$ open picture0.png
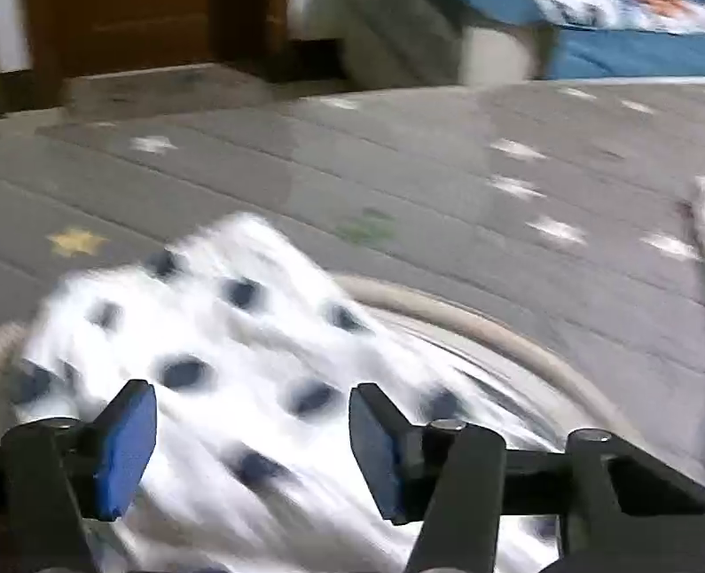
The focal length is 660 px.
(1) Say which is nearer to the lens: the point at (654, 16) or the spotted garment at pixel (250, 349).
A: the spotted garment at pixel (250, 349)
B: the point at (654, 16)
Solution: A
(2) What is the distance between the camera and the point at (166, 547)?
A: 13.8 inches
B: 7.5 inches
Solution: B
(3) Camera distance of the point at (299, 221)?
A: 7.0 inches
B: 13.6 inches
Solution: B
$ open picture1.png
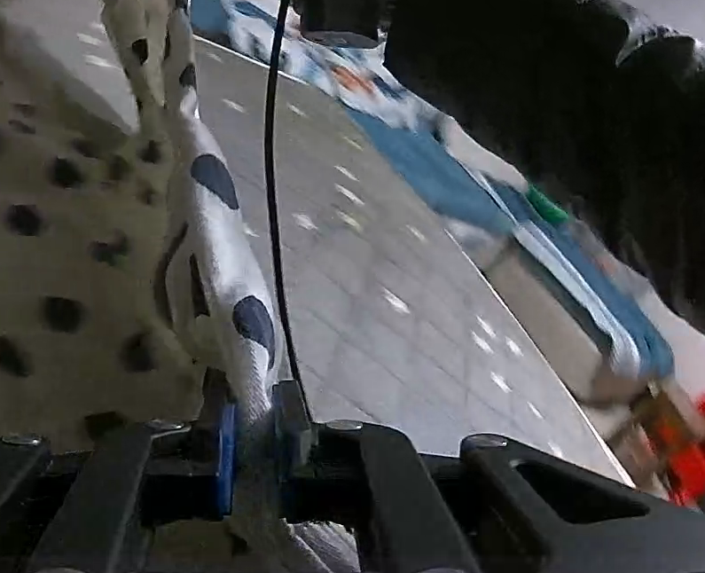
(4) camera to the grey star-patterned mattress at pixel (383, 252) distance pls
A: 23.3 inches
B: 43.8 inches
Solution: A
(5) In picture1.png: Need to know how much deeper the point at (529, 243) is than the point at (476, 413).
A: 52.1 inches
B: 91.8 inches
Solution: B
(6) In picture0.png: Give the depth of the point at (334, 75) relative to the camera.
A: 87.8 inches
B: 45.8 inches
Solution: A
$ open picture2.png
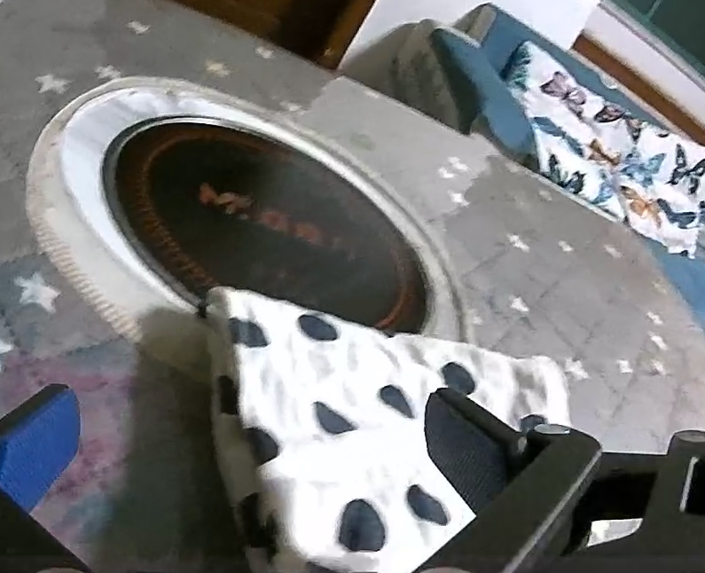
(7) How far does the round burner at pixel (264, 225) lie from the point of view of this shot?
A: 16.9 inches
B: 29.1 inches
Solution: A
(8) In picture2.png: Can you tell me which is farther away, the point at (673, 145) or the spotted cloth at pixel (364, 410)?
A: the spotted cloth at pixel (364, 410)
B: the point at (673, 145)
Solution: B
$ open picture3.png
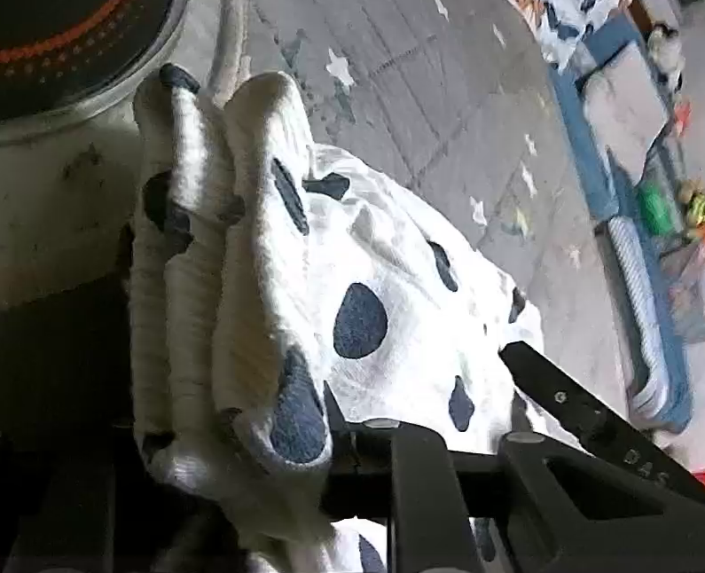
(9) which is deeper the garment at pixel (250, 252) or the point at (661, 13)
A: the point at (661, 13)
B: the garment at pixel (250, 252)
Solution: A
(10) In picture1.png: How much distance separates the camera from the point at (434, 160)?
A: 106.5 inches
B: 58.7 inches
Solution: A
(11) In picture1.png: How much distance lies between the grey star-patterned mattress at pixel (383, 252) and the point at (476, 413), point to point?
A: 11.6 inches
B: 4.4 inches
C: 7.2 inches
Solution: C
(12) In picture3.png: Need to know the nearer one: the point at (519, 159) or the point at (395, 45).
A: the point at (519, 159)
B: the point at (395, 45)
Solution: B
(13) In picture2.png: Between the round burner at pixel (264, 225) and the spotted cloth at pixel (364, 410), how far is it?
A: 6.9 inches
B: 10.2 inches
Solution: A
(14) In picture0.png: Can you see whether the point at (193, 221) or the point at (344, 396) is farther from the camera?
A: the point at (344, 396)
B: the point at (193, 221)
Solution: B
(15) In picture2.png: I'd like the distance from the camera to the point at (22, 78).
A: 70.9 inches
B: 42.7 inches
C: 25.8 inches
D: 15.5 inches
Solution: D
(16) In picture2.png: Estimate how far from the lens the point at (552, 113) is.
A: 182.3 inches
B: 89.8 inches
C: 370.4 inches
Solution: B
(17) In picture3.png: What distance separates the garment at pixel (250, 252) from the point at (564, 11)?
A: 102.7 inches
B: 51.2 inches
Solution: A
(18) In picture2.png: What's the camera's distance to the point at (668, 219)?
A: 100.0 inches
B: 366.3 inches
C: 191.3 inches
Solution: A
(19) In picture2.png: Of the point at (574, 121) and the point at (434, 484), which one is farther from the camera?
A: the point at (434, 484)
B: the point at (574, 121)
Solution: B
